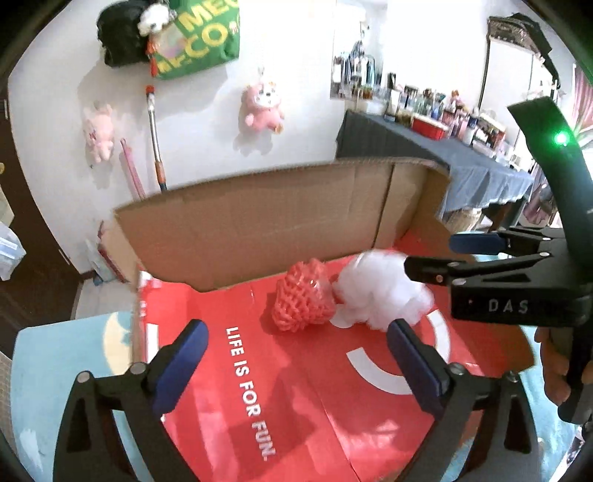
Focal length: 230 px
[INFO] the surface at <226, 379> distance from lens: 190 mm
[INFO] measured depth of the surface at <174, 224>: 182 mm
[INFO] depth of the surface at <416, 217>: 289 mm
[INFO] the surface at <288, 435> camera range: 155 mm
[INFO] the surface at <261, 362> distance from viewpoint: 205 mm
[INFO] the surface at <338, 67> z-depth: 783 mm
[INFO] depth of the surface at <433, 319>: 237 mm
